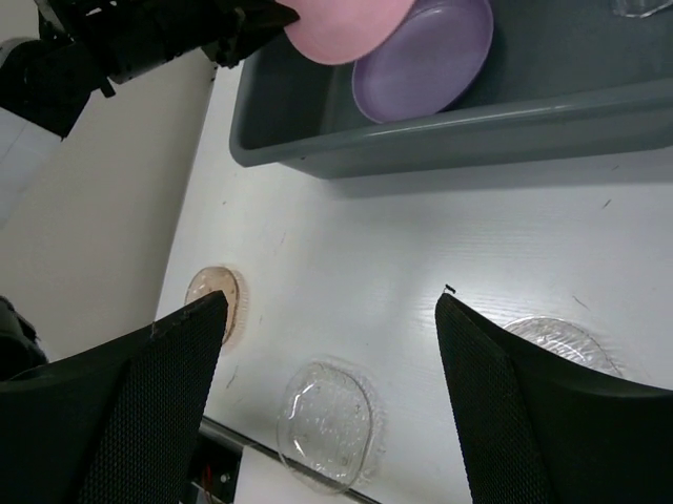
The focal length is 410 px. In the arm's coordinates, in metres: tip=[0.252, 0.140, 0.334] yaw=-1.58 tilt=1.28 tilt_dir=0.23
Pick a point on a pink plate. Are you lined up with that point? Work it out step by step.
Pink plate: pixel (338, 32)
Spot straight below the gripper: (546, 355)
Error right in the picture ≈ -0.118 m
Error up in the picture ≈ 0.320 m
Picture right, in the arm's axes = (cos(yaw), sin(yaw)) = (cos(-1.58), sin(-1.58)) = (-0.009, -1.000)
Picture up, in the arm's axes = (-sin(yaw), cos(yaw)) = (1.000, -0.009)
Move = error right · picture right + error up · picture up = -0.118 · (-0.009, -1.000) + 0.320 · (1.000, -0.009) = (0.321, 0.115) m
Target = tip + move = (0.252, 0.140) + (0.321, 0.115) = (0.573, 0.255) m
Distance to move = √(0.321² + 0.115²) = 0.341 m
Lined up (within 0.02 m)? 0.341 ≥ 0.02, so no
